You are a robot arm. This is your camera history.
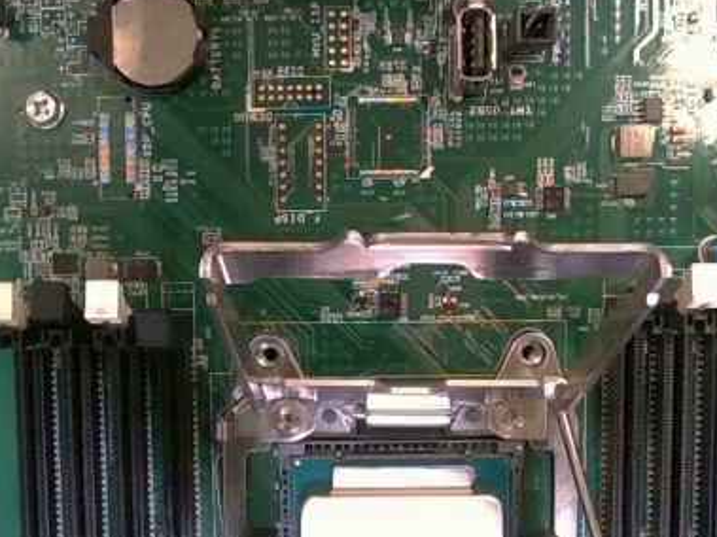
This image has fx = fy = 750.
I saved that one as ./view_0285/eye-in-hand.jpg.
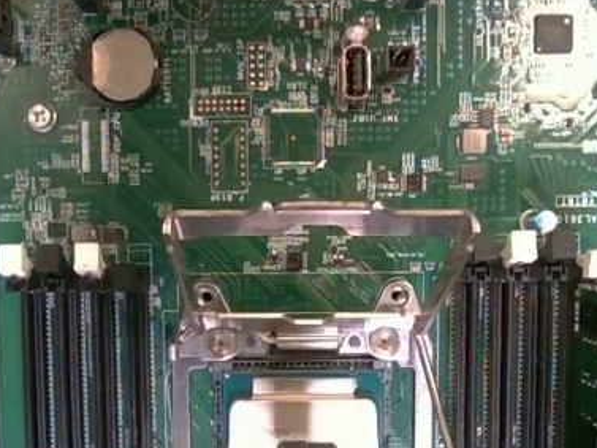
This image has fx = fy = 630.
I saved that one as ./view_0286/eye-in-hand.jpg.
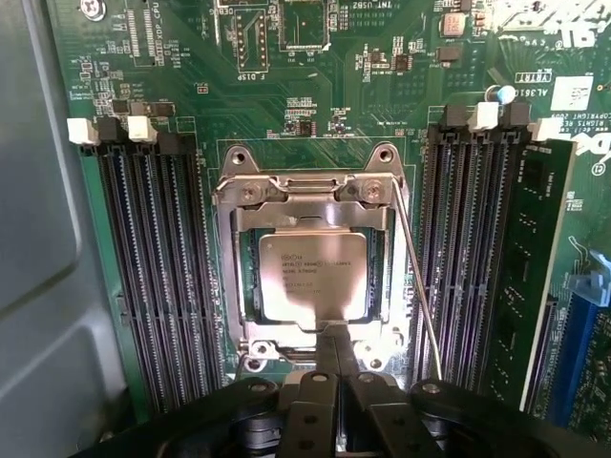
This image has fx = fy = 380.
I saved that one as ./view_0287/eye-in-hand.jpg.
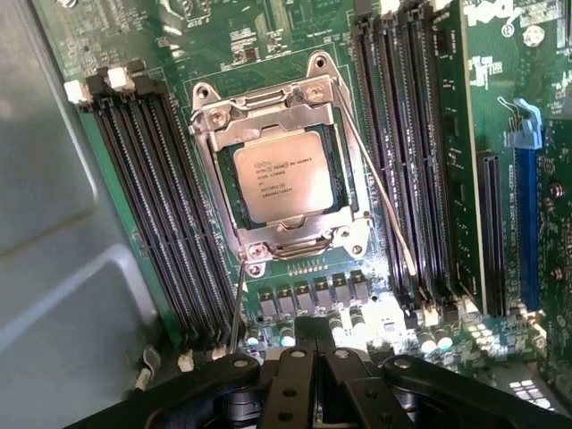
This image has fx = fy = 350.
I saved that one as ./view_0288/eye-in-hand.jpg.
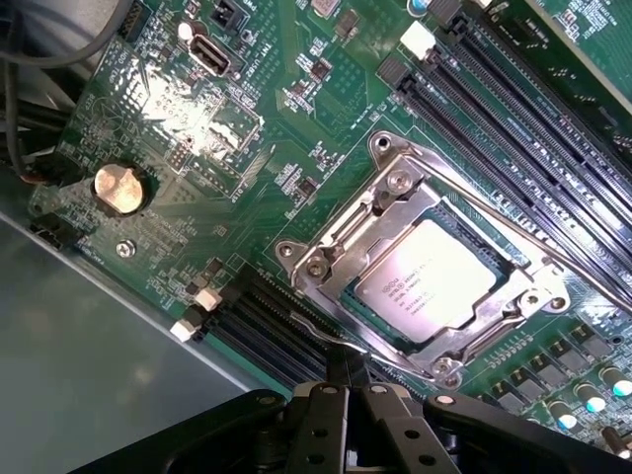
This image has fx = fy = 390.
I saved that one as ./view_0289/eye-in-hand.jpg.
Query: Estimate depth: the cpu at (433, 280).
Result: 149 millimetres
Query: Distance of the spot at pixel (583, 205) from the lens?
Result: 137 millimetres
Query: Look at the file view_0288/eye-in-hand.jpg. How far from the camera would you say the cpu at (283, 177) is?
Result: 170 millimetres
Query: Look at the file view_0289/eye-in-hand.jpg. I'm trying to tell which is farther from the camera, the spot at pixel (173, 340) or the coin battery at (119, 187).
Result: The spot at pixel (173, 340)
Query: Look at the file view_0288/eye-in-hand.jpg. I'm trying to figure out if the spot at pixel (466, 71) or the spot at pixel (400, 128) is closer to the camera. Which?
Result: The spot at pixel (466, 71)
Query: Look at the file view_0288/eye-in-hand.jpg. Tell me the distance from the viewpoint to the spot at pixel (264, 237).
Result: 180 millimetres
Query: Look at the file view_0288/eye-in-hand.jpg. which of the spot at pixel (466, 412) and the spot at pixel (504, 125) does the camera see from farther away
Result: The spot at pixel (504, 125)
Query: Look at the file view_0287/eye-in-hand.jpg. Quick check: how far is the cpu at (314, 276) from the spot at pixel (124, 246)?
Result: 79 millimetres
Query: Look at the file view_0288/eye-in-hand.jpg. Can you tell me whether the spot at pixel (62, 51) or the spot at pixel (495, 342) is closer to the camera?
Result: The spot at pixel (62, 51)
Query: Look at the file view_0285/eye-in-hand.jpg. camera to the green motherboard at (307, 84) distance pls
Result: 160 millimetres
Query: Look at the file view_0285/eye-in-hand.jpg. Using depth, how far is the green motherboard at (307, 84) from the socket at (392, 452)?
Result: 80 millimetres
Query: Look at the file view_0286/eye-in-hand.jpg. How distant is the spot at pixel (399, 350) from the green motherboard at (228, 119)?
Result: 83 millimetres
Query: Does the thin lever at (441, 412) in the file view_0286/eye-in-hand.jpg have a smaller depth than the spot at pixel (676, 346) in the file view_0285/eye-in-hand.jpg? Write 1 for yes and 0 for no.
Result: 0
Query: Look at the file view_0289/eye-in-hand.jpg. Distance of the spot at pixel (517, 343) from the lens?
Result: 164 millimetres
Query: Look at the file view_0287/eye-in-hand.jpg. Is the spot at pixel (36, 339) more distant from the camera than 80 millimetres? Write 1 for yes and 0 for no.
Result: 1
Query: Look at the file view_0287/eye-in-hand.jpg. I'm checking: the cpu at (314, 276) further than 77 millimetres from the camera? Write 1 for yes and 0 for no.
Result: 1
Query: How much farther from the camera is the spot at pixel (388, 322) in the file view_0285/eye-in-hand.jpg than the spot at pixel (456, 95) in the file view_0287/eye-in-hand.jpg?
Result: 23 millimetres
